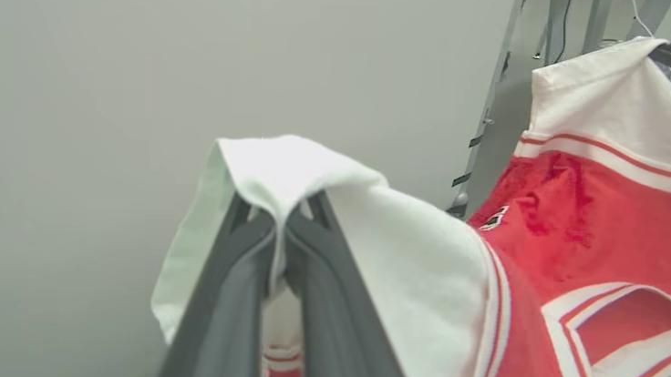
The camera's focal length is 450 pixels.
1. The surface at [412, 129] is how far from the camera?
Along the camera's viewing axis, the surface at [412, 129] is 30.2in out.
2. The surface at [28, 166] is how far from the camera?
Along the camera's viewing axis, the surface at [28, 166] is 15.6in out.
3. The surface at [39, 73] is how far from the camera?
Along the camera's viewing axis, the surface at [39, 73] is 14.0in out.
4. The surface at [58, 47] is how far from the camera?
Along the camera's viewing axis, the surface at [58, 47] is 13.9in out.
